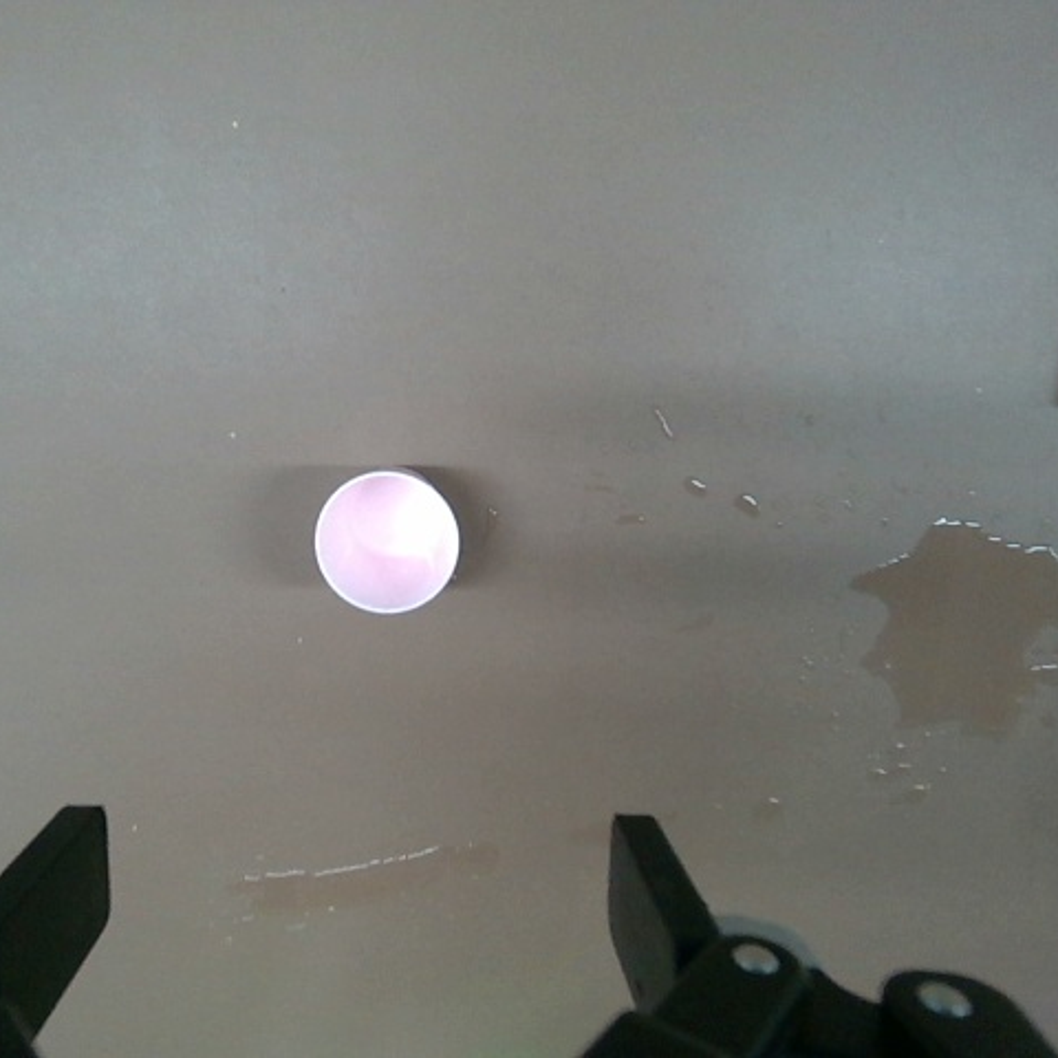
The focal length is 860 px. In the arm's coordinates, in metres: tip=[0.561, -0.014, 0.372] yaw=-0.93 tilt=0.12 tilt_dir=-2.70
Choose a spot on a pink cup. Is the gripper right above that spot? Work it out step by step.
Pink cup: at (386, 530)
Spot straight below the gripper: (411, 518)
Gap right in the image ≈ -0.016 m
Gap up in the image ≈ -0.007 m
Image right, in the arm's axes = (cos(yaw), sin(yaw)) = (cos(-0.93), sin(-0.93)) = (0.598, -0.802)
Image up, in the arm's axes = (-sin(yaw), cos(yaw)) = (0.802, 0.598)
Move = gap right · image right + gap up · image up = -0.016 · (0.598, -0.802) + (-0.007) · (0.802, 0.598) = (-0.015, 0.009) m
Goal = tip + move = (0.561, -0.014) + (-0.015, 0.009) = (0.546, -0.005) m
Length of the move = √((-0.015)² + 0.009²) = 0.017 m
Lined up (within 0.02 m)? 0.017 < 0.02, so yes
